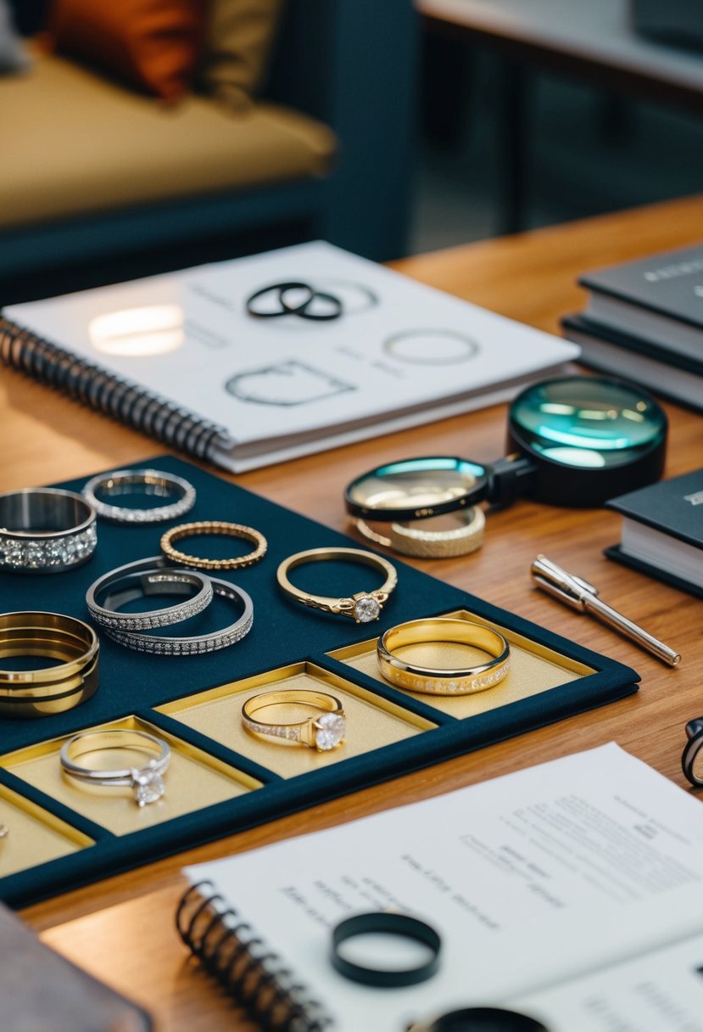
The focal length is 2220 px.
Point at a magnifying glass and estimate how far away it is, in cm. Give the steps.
Location: (539, 459)
Endpoints: (348, 506), (666, 419)
Size in the image = sqrt((666 - 348)^2 + (506 - 419)^2) = 330 px
True size ≈ 5.9 cm
Distance = focal length * true size / size in the image = 2220 * 5.9 / 330 = 39.7 cm
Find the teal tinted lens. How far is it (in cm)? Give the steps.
Location: (588, 422)
Endpoints: (511, 414), (666, 429)
Size in the image = sqrt((666 - 511)^2 + (429 - 414)^2) = 156 px
True size ≈ 2.8 cm
Distance = focal length * true size / size in the image = 2220 * 2.8 / 156 = 39.8 cm
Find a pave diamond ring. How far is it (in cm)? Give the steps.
Location: (194, 639)
Endpoints: (119, 644), (253, 612)
Size in the image = sqrt((253 - 119)^2 + (644 - 612)^2) = 138 px
True size ≈ 2.1 cm
Distance = focal length * true size / size in the image = 2220 * 2.1 / 138 = 33.8 cm
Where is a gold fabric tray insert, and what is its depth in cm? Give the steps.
Location: (278, 751)
Endpoints: (157, 708), (433, 725)
Size in the image = sqrt((433 - 157)^2 + (725 - 708)^2) = 277 px
True size ≈ 4.1 cm
Distance = focal length * true size / size in the image = 2220 * 4.1 / 277 = 32.9 cm
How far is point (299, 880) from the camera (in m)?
0.290
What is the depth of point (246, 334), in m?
0.457
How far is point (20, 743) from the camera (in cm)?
31.7
